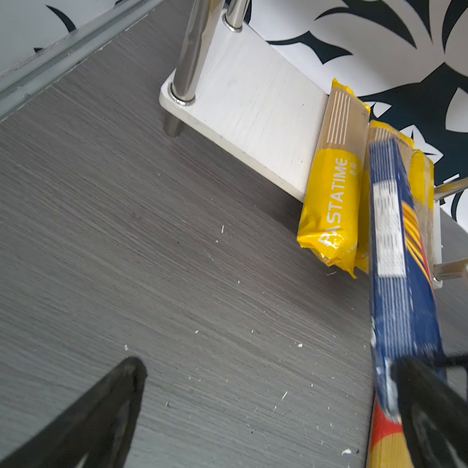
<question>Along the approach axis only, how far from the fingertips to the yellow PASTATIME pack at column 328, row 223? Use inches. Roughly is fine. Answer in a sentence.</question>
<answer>Along the tool axis, the yellow PASTATIME pack at column 328, row 223 sits beyond the tool tip by 8 in.</answer>
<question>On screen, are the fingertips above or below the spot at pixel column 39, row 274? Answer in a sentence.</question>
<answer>In the photo, the fingertips are below the spot at pixel column 39, row 274.</answer>
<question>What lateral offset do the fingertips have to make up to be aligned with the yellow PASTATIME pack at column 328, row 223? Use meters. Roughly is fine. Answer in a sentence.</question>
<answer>To line the gripper up with the yellow PASTATIME pack at column 328, row 223, it needs to move 0.07 m to the right.</answer>
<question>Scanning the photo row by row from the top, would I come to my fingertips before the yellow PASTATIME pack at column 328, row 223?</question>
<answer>No.</answer>
